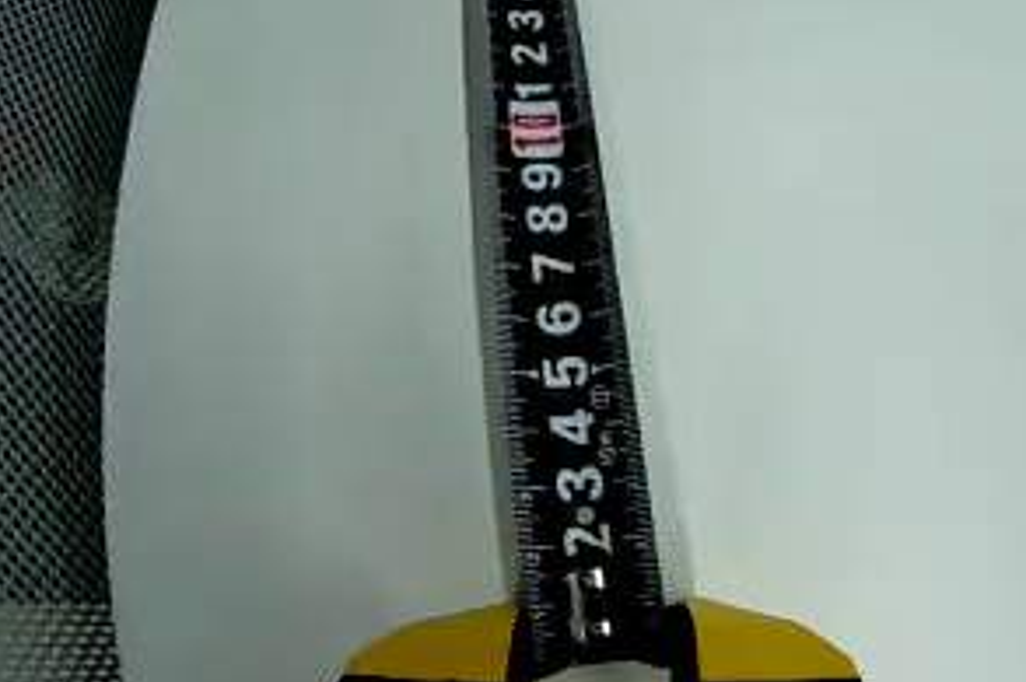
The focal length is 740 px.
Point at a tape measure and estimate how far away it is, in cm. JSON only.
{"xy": [562, 372], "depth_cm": 12.3}
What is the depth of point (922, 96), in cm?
16.5
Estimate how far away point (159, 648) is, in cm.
12.2
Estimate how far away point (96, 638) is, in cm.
13.2
